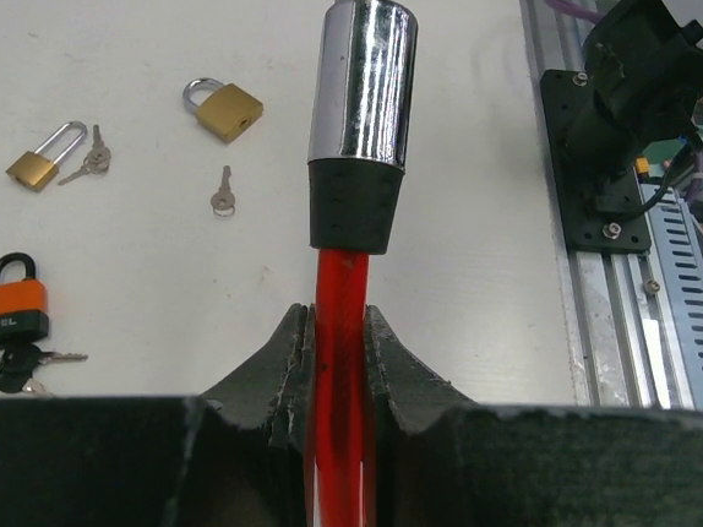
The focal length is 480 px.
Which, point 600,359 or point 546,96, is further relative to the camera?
point 546,96

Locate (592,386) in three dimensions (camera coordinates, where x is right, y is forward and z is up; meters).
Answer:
(0.178, 0.357, -0.091)

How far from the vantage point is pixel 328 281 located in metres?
0.116

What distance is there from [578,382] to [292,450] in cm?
34.6

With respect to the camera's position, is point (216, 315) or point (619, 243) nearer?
point (216, 315)

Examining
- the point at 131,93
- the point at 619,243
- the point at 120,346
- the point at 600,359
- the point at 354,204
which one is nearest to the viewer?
the point at 354,204

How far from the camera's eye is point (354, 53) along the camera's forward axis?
111mm

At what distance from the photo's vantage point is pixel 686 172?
446mm

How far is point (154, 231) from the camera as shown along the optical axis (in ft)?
1.252

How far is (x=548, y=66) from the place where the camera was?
1.610 feet

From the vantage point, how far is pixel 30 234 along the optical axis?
373 millimetres

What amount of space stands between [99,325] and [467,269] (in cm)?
28.3

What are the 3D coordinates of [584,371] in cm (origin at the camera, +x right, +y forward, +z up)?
(17.5, 36.2, -8.1)

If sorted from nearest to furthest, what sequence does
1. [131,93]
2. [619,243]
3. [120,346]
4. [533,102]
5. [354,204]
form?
[354,204] < [120,346] < [619,243] < [131,93] < [533,102]

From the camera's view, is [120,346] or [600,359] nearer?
[120,346]

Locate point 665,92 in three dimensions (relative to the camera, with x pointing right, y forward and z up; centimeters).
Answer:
(20.8, 31.8, 11.3)

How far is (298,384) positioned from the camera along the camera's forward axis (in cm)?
8.6

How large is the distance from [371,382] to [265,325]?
0.912 ft

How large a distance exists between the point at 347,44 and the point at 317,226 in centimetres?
4.3

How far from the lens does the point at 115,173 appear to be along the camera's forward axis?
0.401 m

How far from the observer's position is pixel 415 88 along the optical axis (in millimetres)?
465

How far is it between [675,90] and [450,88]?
0.657ft
